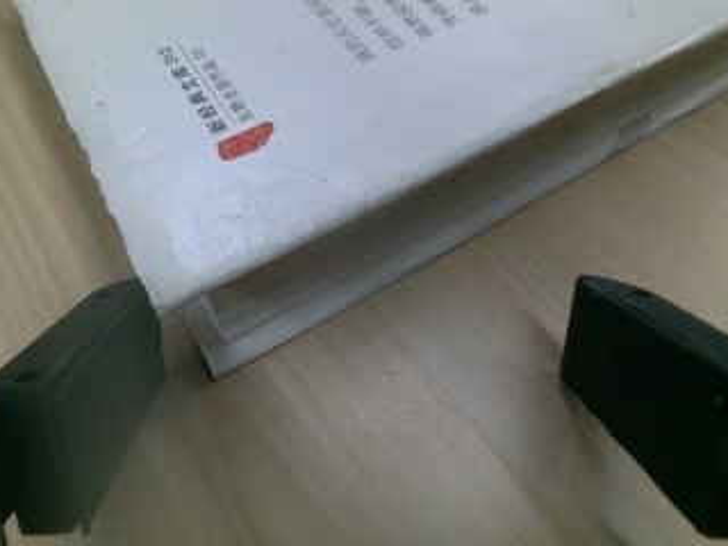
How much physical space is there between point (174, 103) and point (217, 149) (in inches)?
0.51

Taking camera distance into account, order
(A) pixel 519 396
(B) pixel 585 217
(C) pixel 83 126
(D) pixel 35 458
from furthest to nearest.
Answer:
1. (B) pixel 585 217
2. (A) pixel 519 396
3. (C) pixel 83 126
4. (D) pixel 35 458

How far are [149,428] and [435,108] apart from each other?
0.263 feet

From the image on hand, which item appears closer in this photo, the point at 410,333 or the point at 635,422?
the point at 635,422

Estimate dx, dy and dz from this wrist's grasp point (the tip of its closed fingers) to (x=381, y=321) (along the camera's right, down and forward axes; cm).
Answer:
(0.5, 0.2, -0.4)

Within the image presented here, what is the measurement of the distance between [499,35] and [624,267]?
0.062 metres

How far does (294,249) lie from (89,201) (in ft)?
0.248

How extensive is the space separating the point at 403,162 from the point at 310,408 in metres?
0.052

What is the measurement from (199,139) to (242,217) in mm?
17

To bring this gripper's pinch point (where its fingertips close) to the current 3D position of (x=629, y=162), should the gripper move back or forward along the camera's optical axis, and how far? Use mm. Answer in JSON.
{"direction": "forward", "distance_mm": 24}

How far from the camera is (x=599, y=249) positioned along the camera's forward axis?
0.402 feet

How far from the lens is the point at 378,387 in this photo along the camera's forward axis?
0.334 feet

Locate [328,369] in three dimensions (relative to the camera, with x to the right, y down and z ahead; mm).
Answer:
(-8, 20, 103)

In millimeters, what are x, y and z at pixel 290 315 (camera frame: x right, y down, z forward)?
(-16, 9, 104)

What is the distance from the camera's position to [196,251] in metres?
0.068

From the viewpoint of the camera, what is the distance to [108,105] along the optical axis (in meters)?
0.080

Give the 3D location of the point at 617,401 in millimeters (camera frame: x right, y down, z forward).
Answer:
(39, 20, 81)

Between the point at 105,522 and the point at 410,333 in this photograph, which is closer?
the point at 105,522

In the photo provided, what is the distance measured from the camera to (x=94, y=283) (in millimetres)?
107

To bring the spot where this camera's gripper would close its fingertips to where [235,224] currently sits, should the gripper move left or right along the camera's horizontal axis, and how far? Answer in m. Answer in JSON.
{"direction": "left", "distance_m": 0.017}

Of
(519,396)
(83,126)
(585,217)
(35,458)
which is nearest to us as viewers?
(35,458)

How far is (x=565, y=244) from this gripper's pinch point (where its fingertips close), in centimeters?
5.3

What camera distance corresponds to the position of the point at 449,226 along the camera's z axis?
11.9 cm

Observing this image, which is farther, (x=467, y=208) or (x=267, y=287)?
(x=467, y=208)

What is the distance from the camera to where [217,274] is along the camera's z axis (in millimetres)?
67

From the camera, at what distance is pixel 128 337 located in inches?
2.90

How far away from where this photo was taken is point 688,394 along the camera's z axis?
0.221 feet
